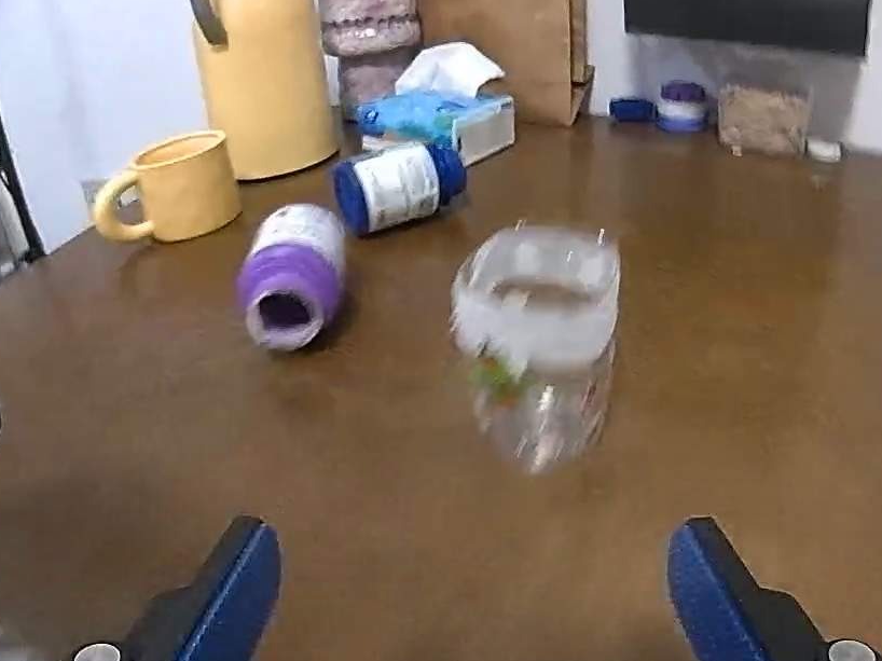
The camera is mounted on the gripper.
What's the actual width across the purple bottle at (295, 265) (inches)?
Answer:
Just about 2.5 inches.
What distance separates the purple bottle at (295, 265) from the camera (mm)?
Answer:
Its depth is about 367 millimetres.
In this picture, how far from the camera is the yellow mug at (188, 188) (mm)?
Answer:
532 millimetres or so.
